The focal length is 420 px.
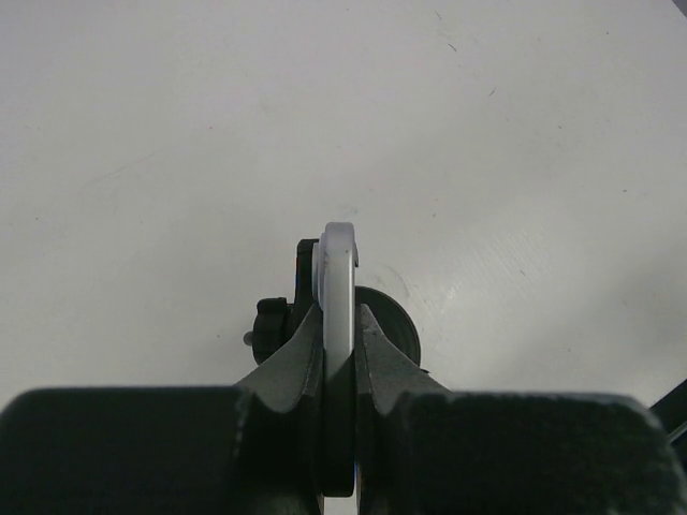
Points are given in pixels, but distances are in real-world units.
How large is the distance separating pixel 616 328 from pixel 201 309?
385 mm

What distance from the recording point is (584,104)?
1.465 feet

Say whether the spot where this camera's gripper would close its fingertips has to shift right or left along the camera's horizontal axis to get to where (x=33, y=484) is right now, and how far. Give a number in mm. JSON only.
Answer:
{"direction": "left", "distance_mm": 21}

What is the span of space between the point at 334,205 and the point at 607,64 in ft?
1.14

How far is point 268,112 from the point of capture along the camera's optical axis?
1.357 ft

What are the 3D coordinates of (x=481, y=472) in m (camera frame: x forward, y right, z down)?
(0.030, 0.010, 0.015)

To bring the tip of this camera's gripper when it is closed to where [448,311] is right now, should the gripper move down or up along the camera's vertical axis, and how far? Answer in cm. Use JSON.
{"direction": "down", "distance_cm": 2.6}

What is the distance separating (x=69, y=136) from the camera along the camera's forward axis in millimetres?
391

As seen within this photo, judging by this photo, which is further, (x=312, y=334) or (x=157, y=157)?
(x=157, y=157)

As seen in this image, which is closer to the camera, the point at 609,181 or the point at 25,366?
the point at 25,366

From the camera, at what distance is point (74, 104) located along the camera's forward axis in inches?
15.69

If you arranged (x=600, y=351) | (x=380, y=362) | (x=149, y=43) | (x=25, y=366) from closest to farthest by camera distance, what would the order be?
(x=380, y=362) → (x=25, y=366) → (x=600, y=351) → (x=149, y=43)

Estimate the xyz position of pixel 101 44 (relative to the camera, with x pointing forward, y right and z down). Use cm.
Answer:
(41.4, -24.3, -21.8)

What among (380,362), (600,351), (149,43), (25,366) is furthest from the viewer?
(149,43)

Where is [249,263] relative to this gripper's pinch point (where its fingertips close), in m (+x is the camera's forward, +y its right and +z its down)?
(0.231, -0.085, -0.018)

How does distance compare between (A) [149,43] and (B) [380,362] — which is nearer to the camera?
(B) [380,362]

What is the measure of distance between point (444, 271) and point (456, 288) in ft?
0.06

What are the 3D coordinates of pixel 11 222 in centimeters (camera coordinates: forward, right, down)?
(37.0, -29.8, -3.7)

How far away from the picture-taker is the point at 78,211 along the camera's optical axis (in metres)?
0.38

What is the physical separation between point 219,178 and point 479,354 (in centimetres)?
28.9

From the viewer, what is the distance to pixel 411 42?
0.45m

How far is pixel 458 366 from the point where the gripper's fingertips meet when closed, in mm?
260

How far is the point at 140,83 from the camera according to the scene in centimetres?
40.9

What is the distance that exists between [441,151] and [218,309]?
26.2cm

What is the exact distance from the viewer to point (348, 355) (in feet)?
0.35

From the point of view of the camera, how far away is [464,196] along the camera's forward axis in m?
0.41

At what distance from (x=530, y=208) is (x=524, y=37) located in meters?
0.20
